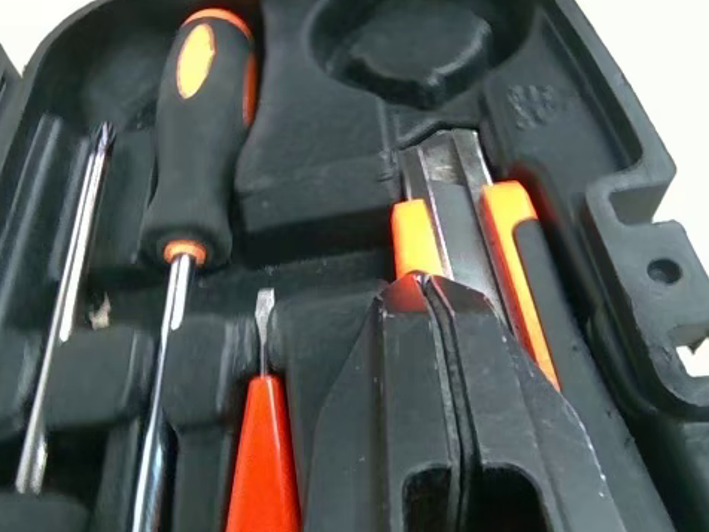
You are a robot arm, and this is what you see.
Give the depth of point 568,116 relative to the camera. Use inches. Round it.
5 in

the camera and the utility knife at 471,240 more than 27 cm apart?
nope

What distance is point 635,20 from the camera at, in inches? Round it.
7 in

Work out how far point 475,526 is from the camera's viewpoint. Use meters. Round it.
0.06 m

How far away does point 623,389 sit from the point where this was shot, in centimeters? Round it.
9 cm

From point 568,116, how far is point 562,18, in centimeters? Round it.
3 cm

